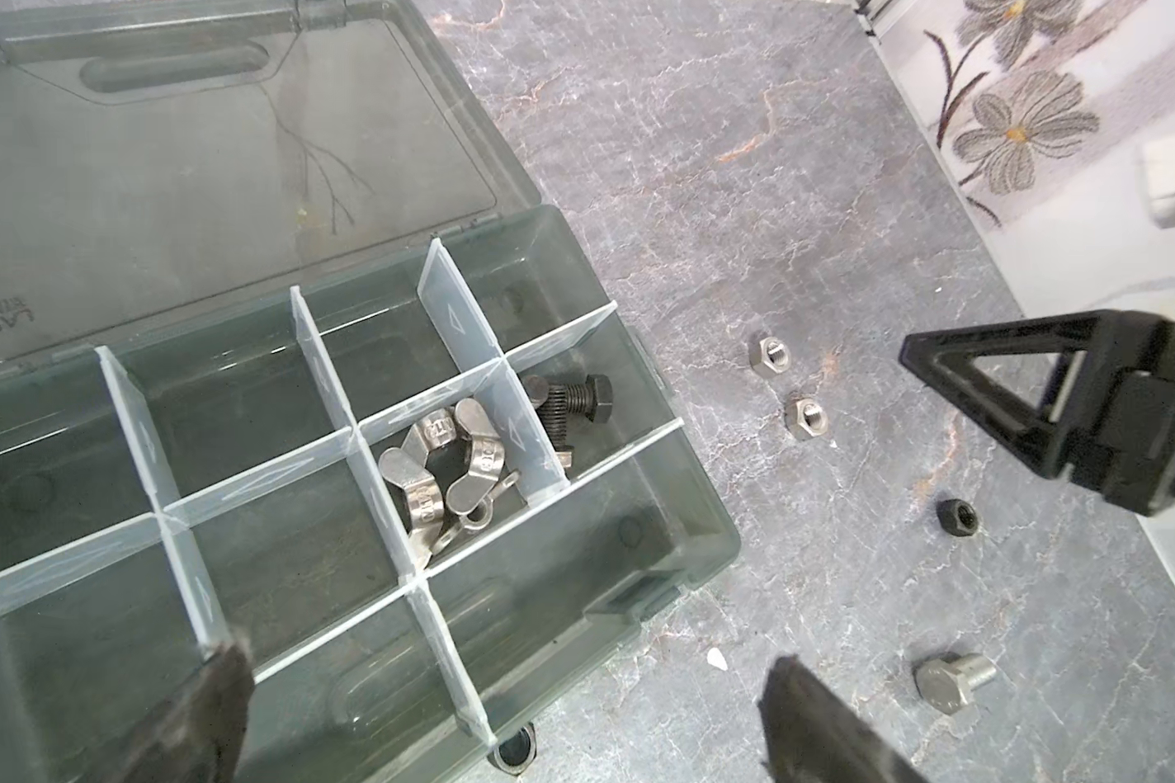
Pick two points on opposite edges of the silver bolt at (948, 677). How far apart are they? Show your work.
Real size: about 4.1 cm
Edge pixels: (926, 701), (971, 653)
Size in pixels = sqrt((971 - 926)^2 + (701 - 653)^2) = 66 px
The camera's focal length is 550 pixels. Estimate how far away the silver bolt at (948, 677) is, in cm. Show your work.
Depth = focal length * real size / size in pixels = 550 * 4.1 / 66 = 34.2 cm
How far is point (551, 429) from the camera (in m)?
0.283
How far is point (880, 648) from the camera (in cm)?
33.0
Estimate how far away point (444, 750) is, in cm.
22.9
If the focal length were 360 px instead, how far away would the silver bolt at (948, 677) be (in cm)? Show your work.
Depth = focal length * real size / size in pixels = 360 * 4.1 / 66 = 22.4 cm
